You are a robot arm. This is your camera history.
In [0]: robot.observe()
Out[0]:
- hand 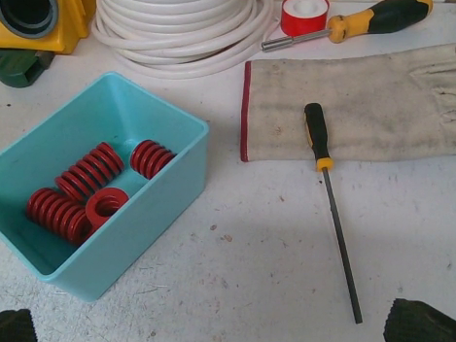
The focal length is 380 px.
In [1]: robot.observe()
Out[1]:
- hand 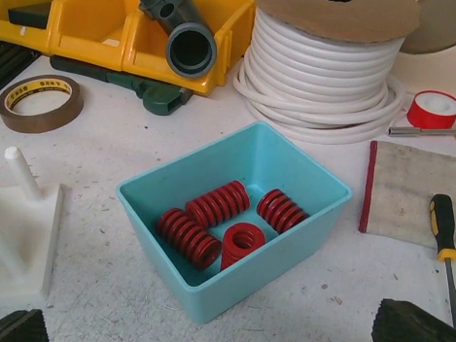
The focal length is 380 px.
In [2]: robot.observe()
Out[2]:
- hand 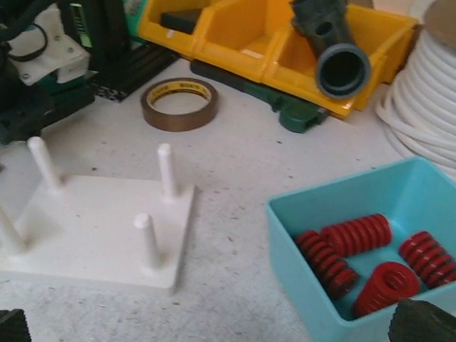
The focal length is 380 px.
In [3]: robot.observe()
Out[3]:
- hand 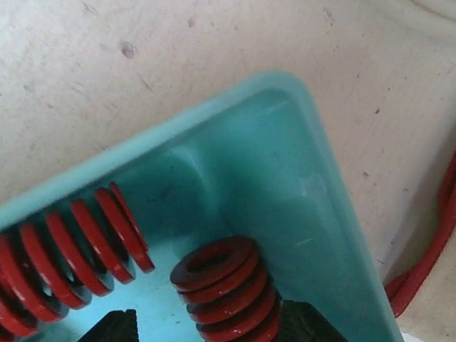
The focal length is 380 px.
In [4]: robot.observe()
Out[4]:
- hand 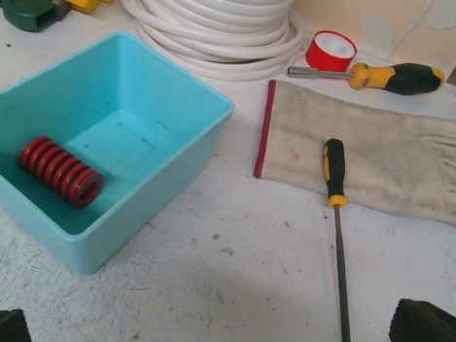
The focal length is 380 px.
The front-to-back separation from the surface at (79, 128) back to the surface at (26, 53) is 4.9 centimetres.
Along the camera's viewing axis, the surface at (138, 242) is 25.7 centimetres out.
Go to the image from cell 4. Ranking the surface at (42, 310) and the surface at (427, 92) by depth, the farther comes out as the surface at (427, 92).
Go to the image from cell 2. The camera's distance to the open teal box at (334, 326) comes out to 22.2 centimetres.
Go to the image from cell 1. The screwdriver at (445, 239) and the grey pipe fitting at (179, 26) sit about 32.6 centimetres from each other.
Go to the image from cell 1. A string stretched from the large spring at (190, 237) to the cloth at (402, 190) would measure 20.3 centimetres.
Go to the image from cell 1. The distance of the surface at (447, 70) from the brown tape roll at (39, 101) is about 52.2 centimetres.
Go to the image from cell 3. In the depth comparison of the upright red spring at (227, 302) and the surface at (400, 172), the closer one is the upright red spring at (227, 302).
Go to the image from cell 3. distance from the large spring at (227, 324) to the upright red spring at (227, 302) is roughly 0.7 centimetres
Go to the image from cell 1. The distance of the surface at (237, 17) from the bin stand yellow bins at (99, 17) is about 22.4 centimetres.
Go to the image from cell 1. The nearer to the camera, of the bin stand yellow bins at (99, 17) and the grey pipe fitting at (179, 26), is the grey pipe fitting.
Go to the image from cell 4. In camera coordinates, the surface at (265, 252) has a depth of 27.9 centimetres.
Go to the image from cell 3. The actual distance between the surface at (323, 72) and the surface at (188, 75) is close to 5.6 centimetres.
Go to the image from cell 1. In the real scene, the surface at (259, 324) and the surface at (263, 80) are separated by 26.9 centimetres, point to point.
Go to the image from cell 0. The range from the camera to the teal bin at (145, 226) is 25.6 centimetres.
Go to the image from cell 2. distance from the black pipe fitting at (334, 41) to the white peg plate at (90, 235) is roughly 32.3 centimetres
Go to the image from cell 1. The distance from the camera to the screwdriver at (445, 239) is 31.1 centimetres.
